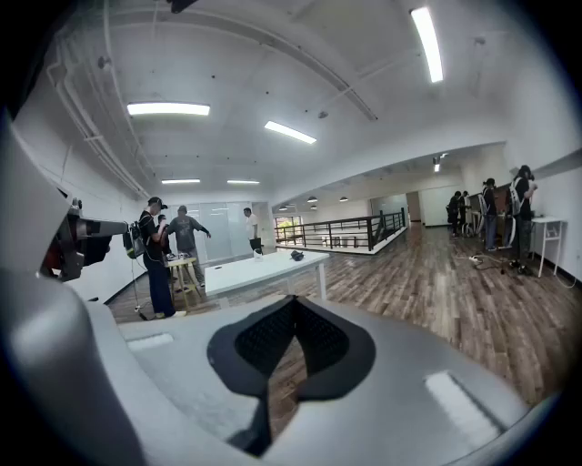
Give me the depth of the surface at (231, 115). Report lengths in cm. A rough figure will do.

215 centimeters

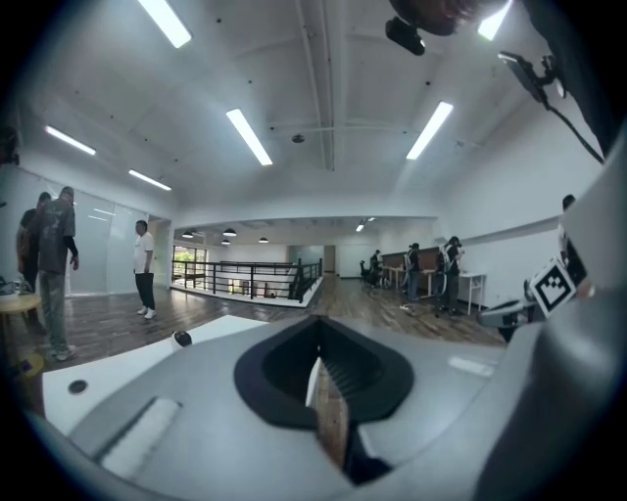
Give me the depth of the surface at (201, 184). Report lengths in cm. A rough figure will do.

351 centimeters

